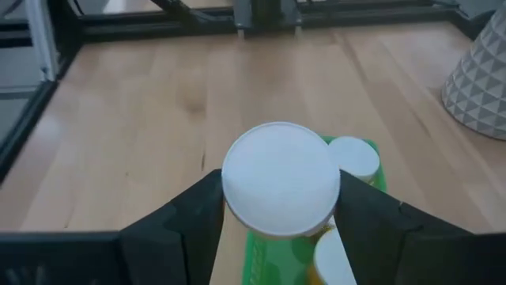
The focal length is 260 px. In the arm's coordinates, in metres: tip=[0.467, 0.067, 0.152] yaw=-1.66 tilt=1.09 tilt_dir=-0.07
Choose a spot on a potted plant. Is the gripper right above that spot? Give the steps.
Potted plant: at (482, 71)
Going straight down, the gripper lands at: (276, 185)
Error right in the image ≈ 0.253 m
Error up in the image ≈ 0.199 m
Image right, in the arm's axes = (cos(yaw), sin(yaw)) = (cos(-1.66), sin(-1.66)) = (-0.089, -0.996)
Image up, in the arm's axes = (-sin(yaw), cos(yaw)) = (0.996, -0.089)
Move = error right × image right + error up × image up = 0.253 × (-0.089, -0.996) + 0.199 × (0.996, -0.089) = (0.176, -0.270) m
New position = tip + move = (0.467, 0.067) + (0.176, -0.270) = (0.643, -0.203) m
Distance to move = √(0.176² + (-0.270)²) = 0.322 m
Lined up (within 0.02 m)? 0.322 ≥ 0.02, so no
